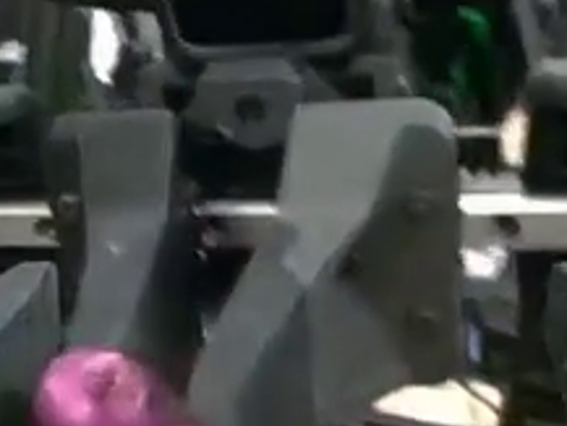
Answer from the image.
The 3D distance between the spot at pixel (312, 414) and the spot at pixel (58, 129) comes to 3 in.
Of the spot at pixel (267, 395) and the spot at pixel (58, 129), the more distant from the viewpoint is the spot at pixel (58, 129).
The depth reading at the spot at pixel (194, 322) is 7 in.
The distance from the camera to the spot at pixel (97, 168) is 6 in.
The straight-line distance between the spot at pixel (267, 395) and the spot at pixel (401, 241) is 2 in.
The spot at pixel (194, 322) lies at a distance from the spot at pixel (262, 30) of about 3 in.
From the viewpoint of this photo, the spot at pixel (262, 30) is 7 in away.
